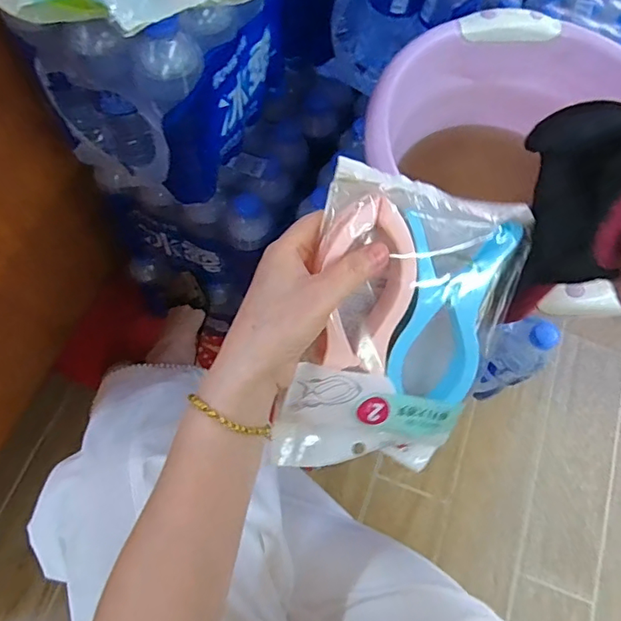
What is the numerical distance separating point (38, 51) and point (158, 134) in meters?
0.119

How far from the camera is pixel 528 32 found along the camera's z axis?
1.781ft

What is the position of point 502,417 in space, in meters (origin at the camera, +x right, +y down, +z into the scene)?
(0.392, 0.218, 1.022)

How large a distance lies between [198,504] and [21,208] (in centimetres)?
51.0

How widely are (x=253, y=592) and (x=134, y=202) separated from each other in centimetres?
47.8

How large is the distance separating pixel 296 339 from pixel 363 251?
67 millimetres

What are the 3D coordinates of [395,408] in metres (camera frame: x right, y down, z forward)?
(0.059, 0.068, 0.349)

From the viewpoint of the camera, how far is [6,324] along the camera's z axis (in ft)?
2.264

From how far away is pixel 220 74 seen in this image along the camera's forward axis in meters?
0.489

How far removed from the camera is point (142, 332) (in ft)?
3.408

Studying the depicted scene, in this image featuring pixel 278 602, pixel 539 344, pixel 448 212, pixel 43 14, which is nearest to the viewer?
pixel 448 212

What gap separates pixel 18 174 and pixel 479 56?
0.548 metres

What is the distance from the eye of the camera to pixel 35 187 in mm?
631

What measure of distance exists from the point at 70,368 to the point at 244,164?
51.9 cm

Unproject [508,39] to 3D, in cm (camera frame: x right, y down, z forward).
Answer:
(21.6, -29.5, 54.7)

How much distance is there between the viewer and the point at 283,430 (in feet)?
1.155

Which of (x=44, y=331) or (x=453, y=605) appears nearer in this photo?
(x=453, y=605)

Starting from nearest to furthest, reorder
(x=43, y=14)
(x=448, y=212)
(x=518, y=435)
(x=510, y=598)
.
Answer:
(x=448, y=212), (x=43, y=14), (x=510, y=598), (x=518, y=435)

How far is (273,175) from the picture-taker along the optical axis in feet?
2.127

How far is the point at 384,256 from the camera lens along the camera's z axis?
0.304 meters

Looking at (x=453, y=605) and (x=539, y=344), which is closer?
(x=453, y=605)

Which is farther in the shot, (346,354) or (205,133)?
(205,133)

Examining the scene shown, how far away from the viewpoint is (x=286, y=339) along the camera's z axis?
0.918 ft
